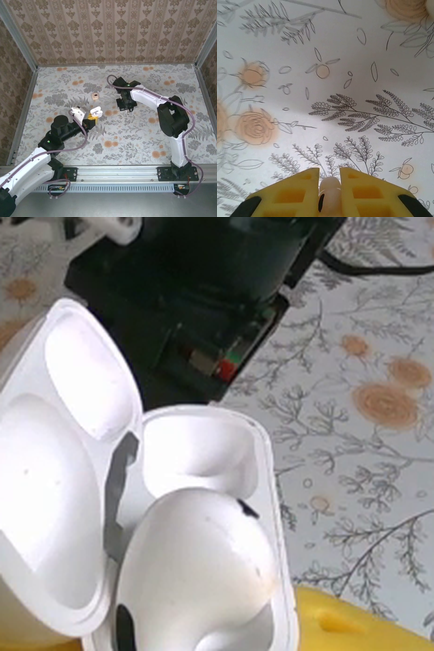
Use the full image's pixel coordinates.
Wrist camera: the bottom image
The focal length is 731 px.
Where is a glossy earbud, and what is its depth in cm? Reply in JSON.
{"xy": [201, 564], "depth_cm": 6.6}
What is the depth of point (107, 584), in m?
0.07
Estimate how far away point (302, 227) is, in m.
0.24
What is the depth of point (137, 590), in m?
0.07
